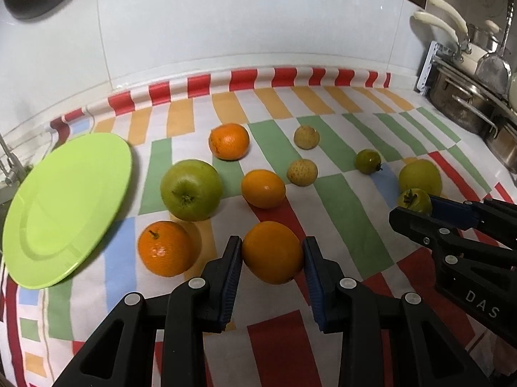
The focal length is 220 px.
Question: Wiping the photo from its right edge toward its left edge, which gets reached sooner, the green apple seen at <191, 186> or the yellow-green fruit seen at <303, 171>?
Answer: the yellow-green fruit

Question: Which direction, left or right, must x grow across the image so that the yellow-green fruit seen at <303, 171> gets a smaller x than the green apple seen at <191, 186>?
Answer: left

